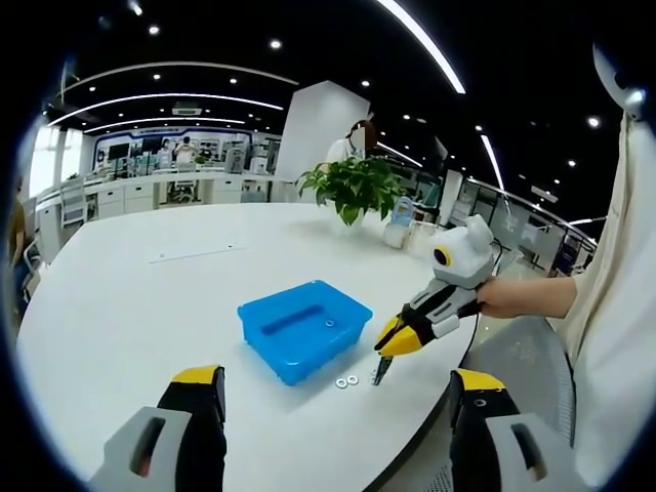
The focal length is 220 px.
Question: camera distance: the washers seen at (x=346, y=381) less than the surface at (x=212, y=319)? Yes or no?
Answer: Yes

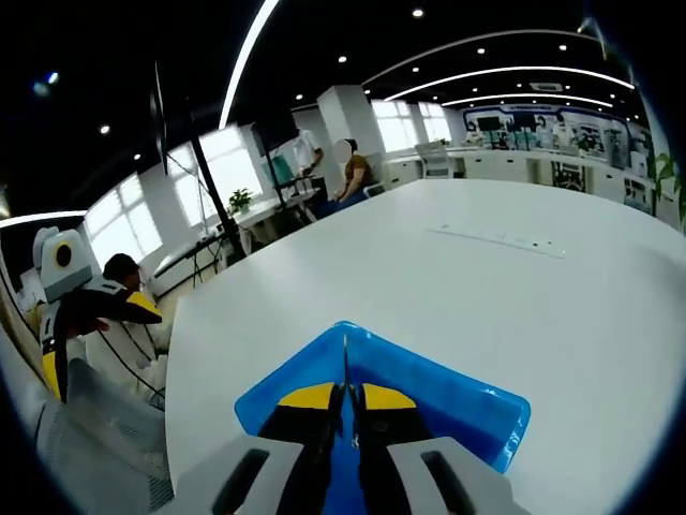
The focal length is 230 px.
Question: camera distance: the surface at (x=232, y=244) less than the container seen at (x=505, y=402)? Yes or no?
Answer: No

